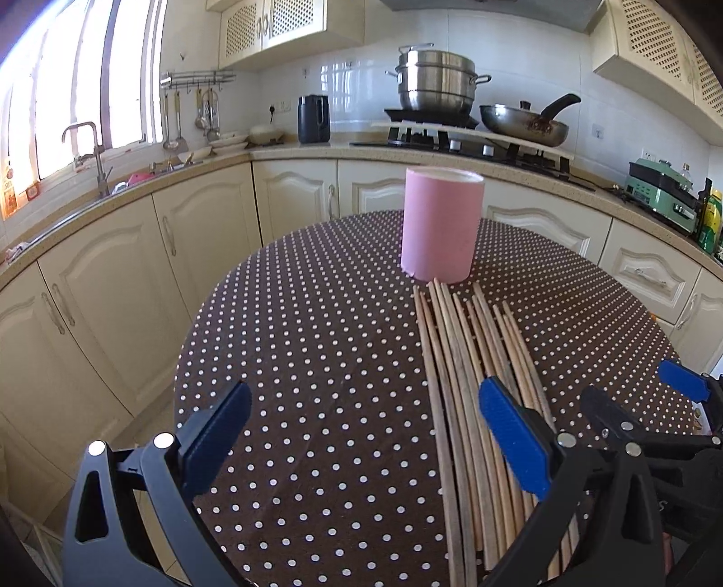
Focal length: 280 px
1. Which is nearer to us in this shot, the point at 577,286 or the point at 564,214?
point at 577,286
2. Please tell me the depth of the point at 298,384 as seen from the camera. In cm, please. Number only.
17.9
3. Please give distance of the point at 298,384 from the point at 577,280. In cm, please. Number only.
37.2
